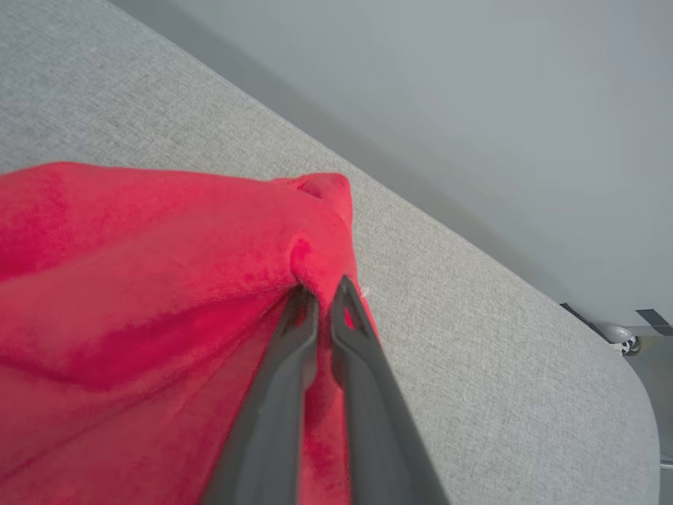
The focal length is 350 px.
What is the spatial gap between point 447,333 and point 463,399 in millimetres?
38

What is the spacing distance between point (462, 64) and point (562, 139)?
10.5 cm

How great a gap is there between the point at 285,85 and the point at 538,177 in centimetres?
27.5

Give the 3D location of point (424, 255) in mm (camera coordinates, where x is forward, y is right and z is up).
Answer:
(229, 57, -2)

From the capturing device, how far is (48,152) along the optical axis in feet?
0.46

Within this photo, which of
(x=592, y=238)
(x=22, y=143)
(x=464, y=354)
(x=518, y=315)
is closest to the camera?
(x=22, y=143)

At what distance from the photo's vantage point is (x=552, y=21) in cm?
23.1

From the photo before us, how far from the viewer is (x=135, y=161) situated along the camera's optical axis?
0.16 meters

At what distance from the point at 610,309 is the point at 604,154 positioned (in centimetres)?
24.9

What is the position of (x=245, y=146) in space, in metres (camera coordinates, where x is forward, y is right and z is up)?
(0.192, -0.052, 0.060)

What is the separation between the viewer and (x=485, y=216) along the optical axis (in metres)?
0.41

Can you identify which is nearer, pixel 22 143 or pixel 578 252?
pixel 22 143

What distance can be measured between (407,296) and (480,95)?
19.6cm

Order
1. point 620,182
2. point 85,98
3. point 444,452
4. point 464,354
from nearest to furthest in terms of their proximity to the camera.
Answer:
point 85,98
point 444,452
point 464,354
point 620,182

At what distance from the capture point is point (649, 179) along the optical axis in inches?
11.35

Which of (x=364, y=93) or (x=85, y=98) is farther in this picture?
(x=364, y=93)

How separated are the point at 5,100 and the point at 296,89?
0.930 feet

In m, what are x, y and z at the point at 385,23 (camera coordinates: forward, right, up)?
(0.280, 0.040, 0.187)

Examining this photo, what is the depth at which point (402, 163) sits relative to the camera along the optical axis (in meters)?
0.40

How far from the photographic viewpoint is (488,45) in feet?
0.85

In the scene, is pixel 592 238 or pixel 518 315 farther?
pixel 592 238

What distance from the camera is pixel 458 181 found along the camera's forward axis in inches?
15.13

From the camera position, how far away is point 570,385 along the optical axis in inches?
10.22
